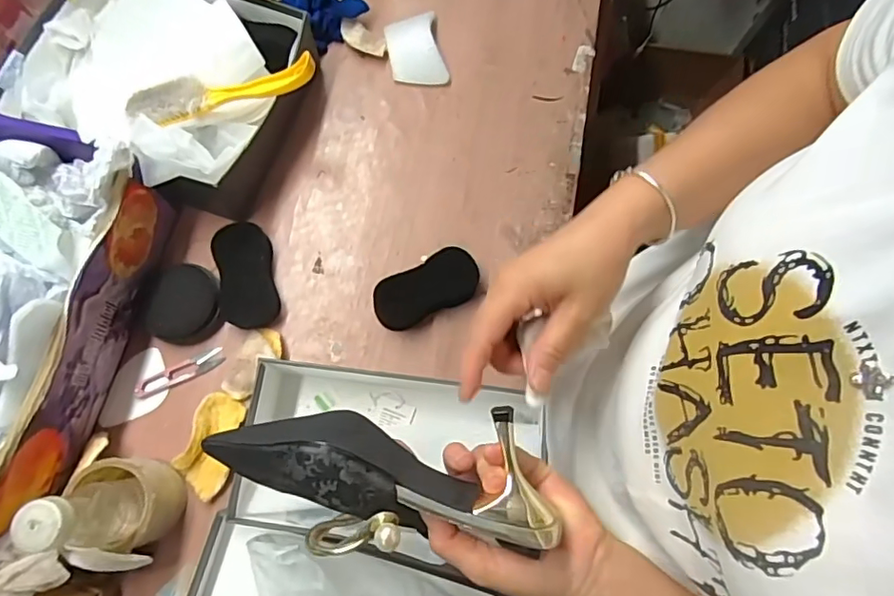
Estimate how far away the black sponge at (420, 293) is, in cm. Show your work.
Opposite edges: (375, 315), (477, 264)
Real size parallel to the image plane: about 13.6 cm
Size in pixels = sqrt((477 - 375)^2 + (315 - 264)^2) = 114 px
Focal length: about 550 px
Depth = focal length * real size / size in pixels = 550 * 13.6 / 114 = 65.6 cm
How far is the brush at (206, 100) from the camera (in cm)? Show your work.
Opposite edges: (126, 113), (316, 66)
Real size parallel to the image plane: about 22.4 cm
Size in pixels = sqrt((316 - 126)^2 + (113 - 66)^2) = 196 px
Depth = focal length * real size / size in pixels = 550 * 22.4 / 196 = 62.9 cm
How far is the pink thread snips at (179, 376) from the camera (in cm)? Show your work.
Opposite edges: (134, 394), (223, 354)
Real size parallel to the image plane: about 11.3 cm
Size in pixels = sqrt((223 - 134)^2 + (394 - 354)^2) = 98 px
Depth = focal length * real size / size in pixels = 550 * 11.3 / 98 = 63.4 cm
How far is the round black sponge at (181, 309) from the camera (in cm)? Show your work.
Opposite edges: (183, 263), (183, 345)
Real size parallel to the image plane: about 9.7 cm
Size in pixels = 345 - 263 = 82 px
Depth = focal length * real size / size in pixels = 550 * 9.7 / 82 = 65.1 cm
